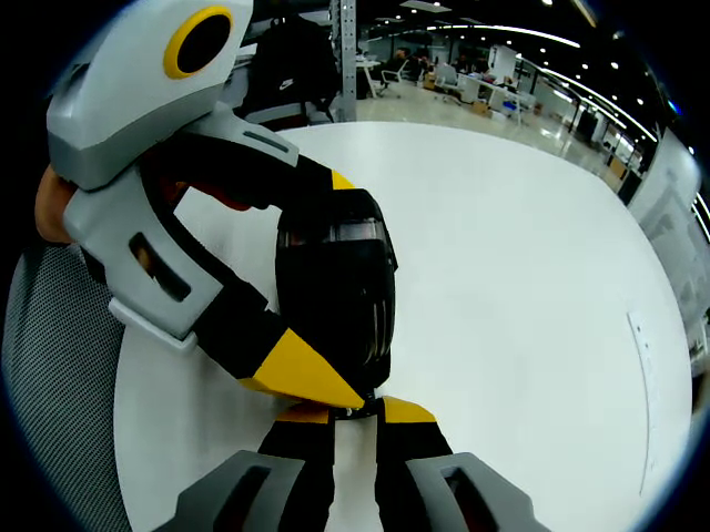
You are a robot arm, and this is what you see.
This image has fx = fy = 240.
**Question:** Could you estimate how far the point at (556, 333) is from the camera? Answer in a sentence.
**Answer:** The point at (556, 333) has a depth from the camera of 0.136 m.

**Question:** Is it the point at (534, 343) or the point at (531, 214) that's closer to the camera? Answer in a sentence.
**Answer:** Measured from the camera, the closer of the point at (534, 343) and the point at (531, 214) is the point at (534, 343).

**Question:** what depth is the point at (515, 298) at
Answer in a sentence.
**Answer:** The camera sees the point at (515, 298) at a depth of 0.153 m.

